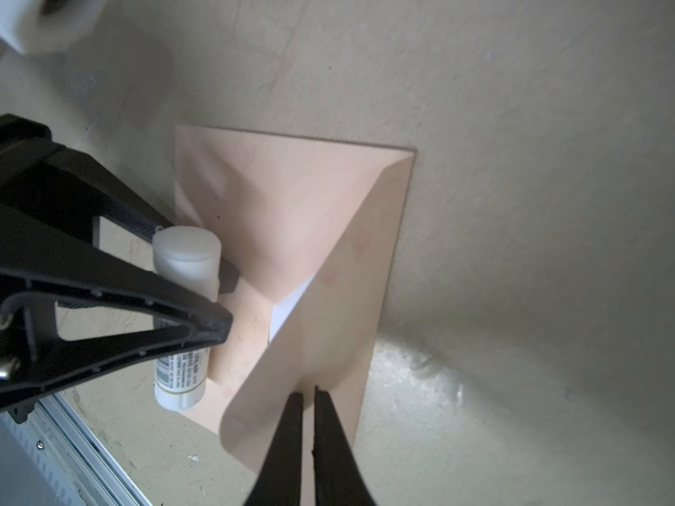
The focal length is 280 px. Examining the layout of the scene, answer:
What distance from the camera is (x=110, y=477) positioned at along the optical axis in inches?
8.90

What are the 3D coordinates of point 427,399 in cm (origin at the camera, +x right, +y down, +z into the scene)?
(3.5, 5.4, 11.8)

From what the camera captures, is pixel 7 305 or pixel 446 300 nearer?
pixel 7 305

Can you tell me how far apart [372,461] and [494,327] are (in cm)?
8.0

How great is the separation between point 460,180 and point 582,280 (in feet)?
0.15

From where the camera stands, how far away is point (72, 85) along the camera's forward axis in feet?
0.48

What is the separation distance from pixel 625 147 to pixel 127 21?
0.20 metres

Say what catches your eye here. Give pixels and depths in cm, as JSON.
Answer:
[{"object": "white glue stick", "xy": [187, 258], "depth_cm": 9.7}]

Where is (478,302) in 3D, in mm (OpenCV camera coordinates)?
(48, 16, 105)

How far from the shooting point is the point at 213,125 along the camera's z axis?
123mm

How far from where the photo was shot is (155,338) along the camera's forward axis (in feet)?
0.33

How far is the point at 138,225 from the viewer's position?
0.11 m

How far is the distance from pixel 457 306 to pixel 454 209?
0.03 meters

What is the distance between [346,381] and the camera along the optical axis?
4.37 inches

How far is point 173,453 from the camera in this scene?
0.19m

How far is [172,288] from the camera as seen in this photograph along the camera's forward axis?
0.312 ft

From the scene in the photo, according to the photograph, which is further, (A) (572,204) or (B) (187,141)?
(B) (187,141)

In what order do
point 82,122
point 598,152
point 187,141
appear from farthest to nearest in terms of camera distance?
point 82,122
point 187,141
point 598,152
